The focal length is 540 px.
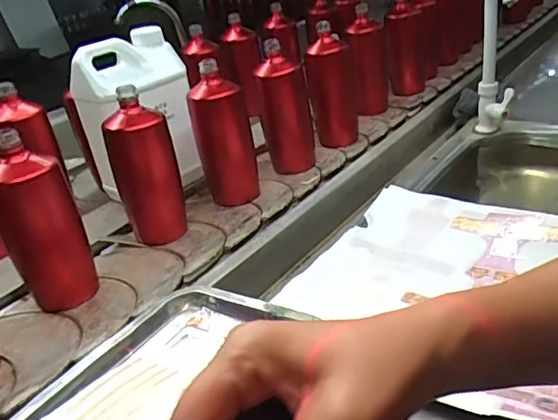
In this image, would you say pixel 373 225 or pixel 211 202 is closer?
pixel 373 225

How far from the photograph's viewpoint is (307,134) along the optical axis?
92.1cm

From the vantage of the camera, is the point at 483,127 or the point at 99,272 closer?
the point at 99,272

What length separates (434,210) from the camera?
70.7 cm

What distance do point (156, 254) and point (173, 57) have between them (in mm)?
308

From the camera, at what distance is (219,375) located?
20.2 centimetres

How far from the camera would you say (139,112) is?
2.360ft

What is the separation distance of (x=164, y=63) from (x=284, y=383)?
71.2cm

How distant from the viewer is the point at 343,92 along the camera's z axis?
104.5 cm

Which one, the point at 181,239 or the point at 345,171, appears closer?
the point at 181,239

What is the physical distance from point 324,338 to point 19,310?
1.886ft

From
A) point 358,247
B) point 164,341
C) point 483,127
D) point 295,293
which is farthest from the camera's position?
point 483,127

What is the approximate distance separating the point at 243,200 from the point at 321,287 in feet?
0.944

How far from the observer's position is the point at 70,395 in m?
0.480

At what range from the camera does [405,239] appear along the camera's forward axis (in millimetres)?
685

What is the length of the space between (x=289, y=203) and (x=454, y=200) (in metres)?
0.247

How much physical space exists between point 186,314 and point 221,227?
0.237 metres

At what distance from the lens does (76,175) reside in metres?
1.034

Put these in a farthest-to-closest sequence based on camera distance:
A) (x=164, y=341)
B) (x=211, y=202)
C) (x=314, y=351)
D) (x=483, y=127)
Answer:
(x=483, y=127) > (x=211, y=202) > (x=164, y=341) > (x=314, y=351)

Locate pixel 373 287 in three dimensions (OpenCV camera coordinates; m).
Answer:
(0.109, 0.090, 0.614)

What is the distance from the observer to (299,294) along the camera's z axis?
0.604 m

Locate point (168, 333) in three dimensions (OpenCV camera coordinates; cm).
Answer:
(-10.8, 12.3, 54.2)

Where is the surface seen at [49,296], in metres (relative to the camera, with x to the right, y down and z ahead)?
(-0.273, 0.104, 0.667)
